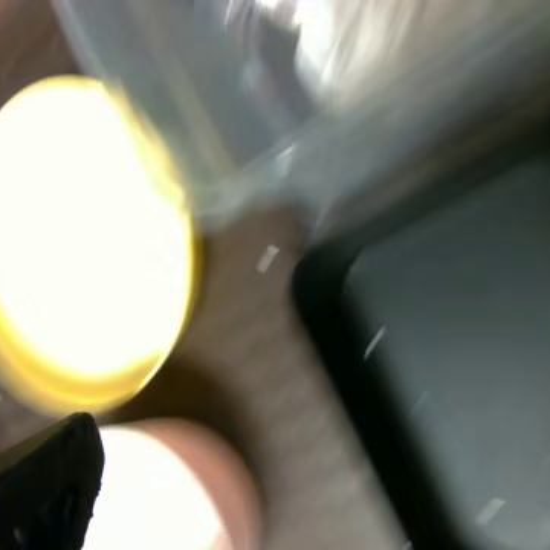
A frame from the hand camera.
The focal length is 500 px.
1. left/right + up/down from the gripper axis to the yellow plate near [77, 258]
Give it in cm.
Left 15.7 centimeters / down 4.5 centimeters
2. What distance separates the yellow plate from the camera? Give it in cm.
About 29.7 centimeters
